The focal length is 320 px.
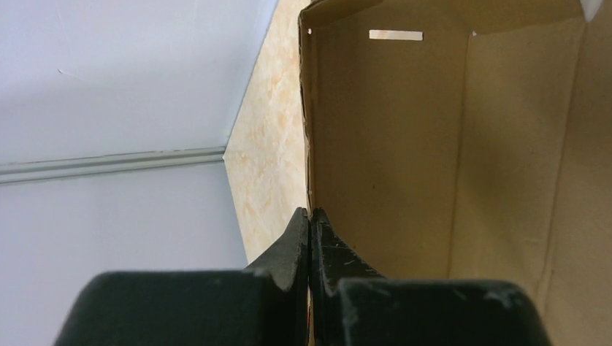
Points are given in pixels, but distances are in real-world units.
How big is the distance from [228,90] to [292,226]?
497 mm

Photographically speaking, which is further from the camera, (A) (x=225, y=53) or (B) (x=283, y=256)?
(A) (x=225, y=53)

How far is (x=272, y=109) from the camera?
440mm

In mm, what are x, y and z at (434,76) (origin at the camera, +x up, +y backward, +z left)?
(52, -168, -69)

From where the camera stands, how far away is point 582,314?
0.457ft

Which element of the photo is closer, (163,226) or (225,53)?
(225,53)

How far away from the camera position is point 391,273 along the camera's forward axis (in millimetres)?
188

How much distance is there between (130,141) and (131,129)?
4.5 centimetres

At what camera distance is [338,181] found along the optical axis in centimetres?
16.7

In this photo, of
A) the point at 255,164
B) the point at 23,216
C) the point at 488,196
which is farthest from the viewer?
the point at 23,216

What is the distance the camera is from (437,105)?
6.77 inches

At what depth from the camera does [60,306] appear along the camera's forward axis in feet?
1.792

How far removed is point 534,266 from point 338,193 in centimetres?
10.6

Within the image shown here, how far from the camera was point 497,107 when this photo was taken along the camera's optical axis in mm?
162

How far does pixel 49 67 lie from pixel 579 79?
0.549 m

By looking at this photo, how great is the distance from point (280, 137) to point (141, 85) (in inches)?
9.88

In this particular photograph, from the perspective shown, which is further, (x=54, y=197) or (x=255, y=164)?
(x=54, y=197)

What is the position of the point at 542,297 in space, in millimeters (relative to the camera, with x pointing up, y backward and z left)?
(-62, -154, -118)

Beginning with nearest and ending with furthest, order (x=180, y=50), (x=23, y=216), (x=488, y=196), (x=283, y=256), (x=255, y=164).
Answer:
(x=283, y=256)
(x=488, y=196)
(x=180, y=50)
(x=255, y=164)
(x=23, y=216)

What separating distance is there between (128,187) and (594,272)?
72.6cm

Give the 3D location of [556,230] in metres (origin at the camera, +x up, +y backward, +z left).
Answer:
(-0.027, -0.145, -0.118)

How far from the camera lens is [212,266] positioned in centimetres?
65.9

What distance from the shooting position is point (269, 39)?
1.375 feet
